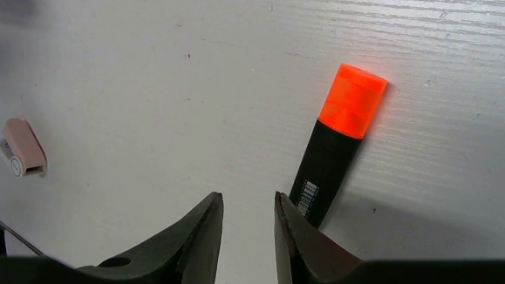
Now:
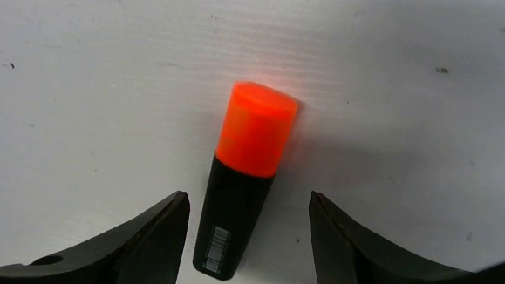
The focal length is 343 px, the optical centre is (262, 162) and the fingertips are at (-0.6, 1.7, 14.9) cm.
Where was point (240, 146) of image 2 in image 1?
[338, 110]
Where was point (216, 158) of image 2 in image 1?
[318, 120]
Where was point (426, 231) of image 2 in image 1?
[496, 209]
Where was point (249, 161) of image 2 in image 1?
[344, 123]
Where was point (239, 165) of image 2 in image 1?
[335, 125]
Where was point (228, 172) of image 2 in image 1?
[326, 130]
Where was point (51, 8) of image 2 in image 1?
[224, 16]
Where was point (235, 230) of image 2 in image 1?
[323, 185]
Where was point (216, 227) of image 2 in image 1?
[308, 182]
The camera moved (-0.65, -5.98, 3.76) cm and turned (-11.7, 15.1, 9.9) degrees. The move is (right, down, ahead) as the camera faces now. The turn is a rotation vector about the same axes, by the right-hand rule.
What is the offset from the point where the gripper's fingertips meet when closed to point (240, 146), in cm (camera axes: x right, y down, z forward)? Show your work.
Match in image 1: (338, 110)
Lens distortion: small
Corrected for the turn = (338, 110) rotated by (11.7, -15.1, -9.9) degrees = (232, 32)
Disparity in y = 32 − 146 = -114 px
Pixels from centre = 32 − 162 = -130 px
Depth = (focal length × move down − pixels from centre × move ahead) / disparity = (343 × (-5.98) − (-130) × 3.76) / (-114) = (-2051.14 − (-488.8)) / (-114) = -1562.34 / (-114) = 13.7 cm
Right of the camera = (x − centre x) × depth / focal length = (240 − 262) × 13.7 / 343 = -0.9 cm
Down from the camera = (y − centre y) × depth / focal length = (146 − 162) × 13.7 / 343 = -0.6 cm
From the fingertips = (right, down, depth) − fingertips = (-0.9, -0.6, 13.7) − (-0.6, 1.7, 14.9) = (-0.3, -2.3, -1.2) cm
If I closed now, would that point be between the fingertips? no
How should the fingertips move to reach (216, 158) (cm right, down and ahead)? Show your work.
Match in image 1: (318, 120)
Lens distortion: small
Corrected for the turn = (318, 120) rotated by (11.7, -15.1, -9.9) degrees = (213, 45)
Disparity in y = 45 − 158 = -113 px
Pixels from centre = 45 − 162 = -117 px
Depth = (focal length × move down − pixels from centre × move ahead) / disparity = (343 × (-5.98) − (-117) × 3.76) / (-113) = (-2051.14 − (-439.92)) / (-113) = -1611.22 / (-113) = 14.3 cm
Right of the camera = (x − centre x) × depth / focal length = (216 − 262) × 14.3 / 343 = -1.9 cm
Down from the camera = (y − centre y) × depth / focal length = (158 − 162) × 14.3 / 343 = -0.2 cm
From the fingertips = (right, down, depth) − fingertips = (-1.9, -0.2, 14.3) − (-0.6, 1.7, 14.9) = (-1.3, -1.9, -0.6) cm
If I closed now, would that point be between the fingertips? maybe
